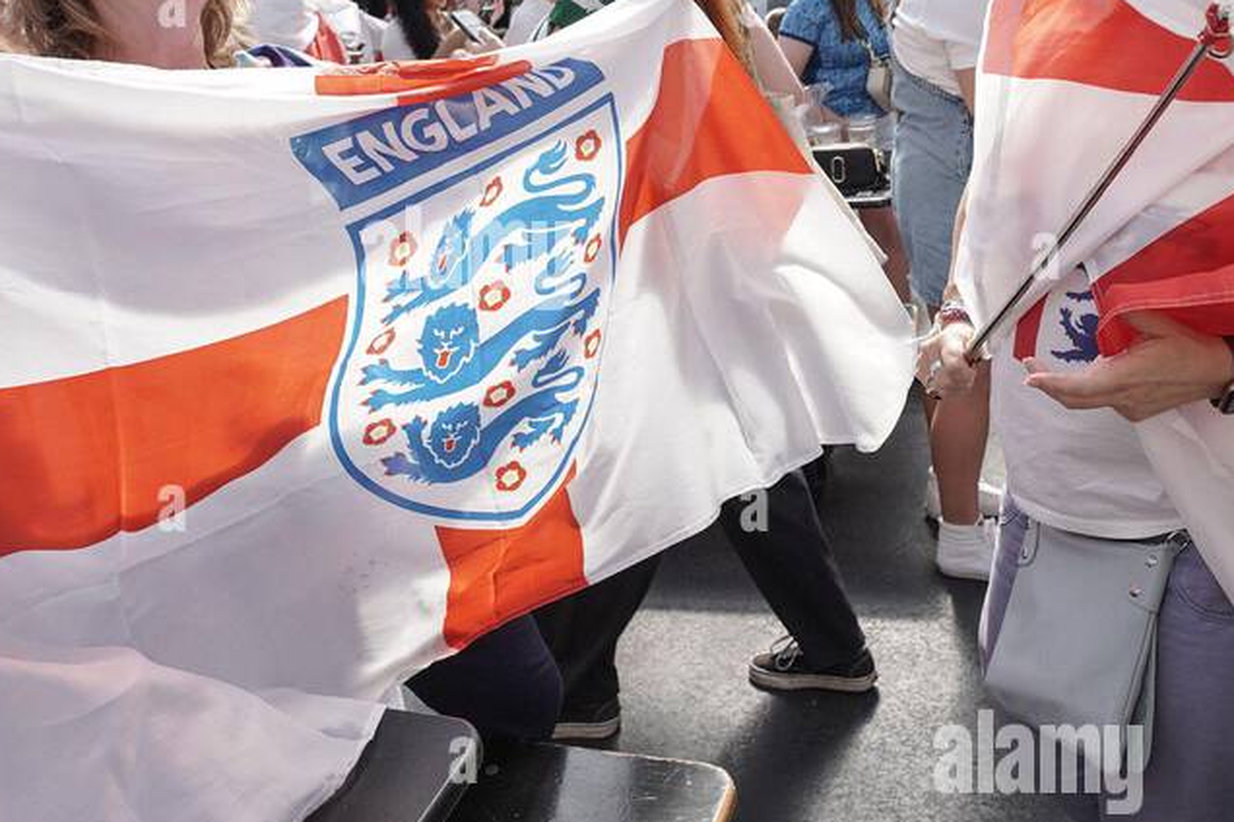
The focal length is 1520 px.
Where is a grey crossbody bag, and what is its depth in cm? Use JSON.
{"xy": [1085, 640], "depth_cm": 141.6}
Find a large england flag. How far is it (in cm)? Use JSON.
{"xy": [45, 413], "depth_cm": 123.5}
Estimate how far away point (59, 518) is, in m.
1.22
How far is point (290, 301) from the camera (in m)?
1.45
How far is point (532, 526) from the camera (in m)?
1.61
